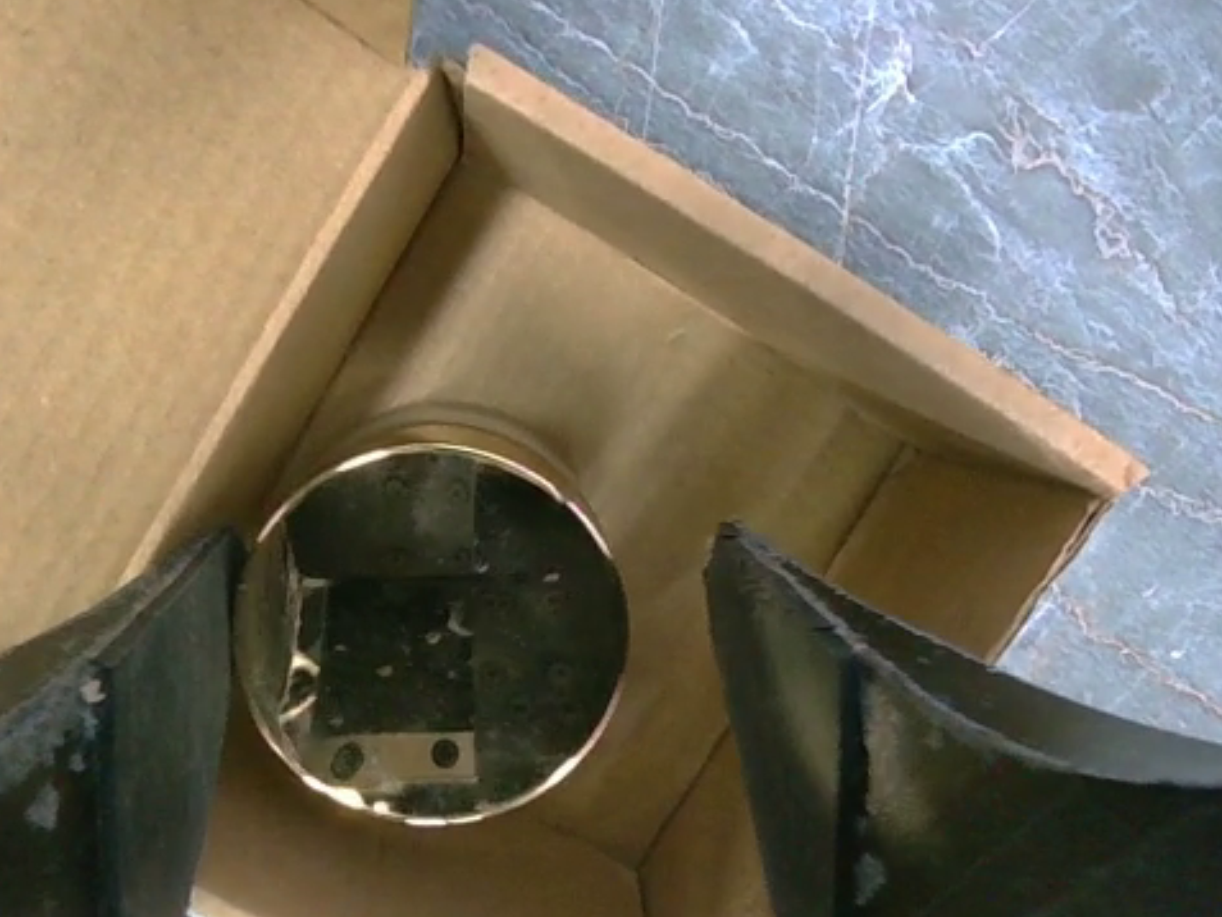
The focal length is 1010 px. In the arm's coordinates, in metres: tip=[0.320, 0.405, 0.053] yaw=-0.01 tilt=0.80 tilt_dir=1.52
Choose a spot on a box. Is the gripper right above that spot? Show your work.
Box: at (80, 206)
Going straight down, the gripper lands at: (474, 554)
Error right in the picture ≈ -0.043 m
Error up in the picture ≈ 0.046 m
Picture right, in the arm's axes = (cos(yaw), sin(yaw)) = (cos(-0.01), sin(-0.01)) = (1.000, -0.010)
Picture up, in the arm's axes = (-sin(yaw), cos(yaw)) = (0.010, 1.000)
Move = error right * picture right + error up * picture up = -0.043 * (1.000, -0.010) + 0.046 * (0.010, 1.000) = (-0.043, 0.046) m
Goal = tip + move = (0.320, 0.405) + (-0.043, 0.046) = (0.277, 0.451) m
Length of the move = sqrt((-0.043)^2 + 0.046^2) = 0.063 m
Lined up (within 0.02 m)? 0.063 >= 0.02, so no
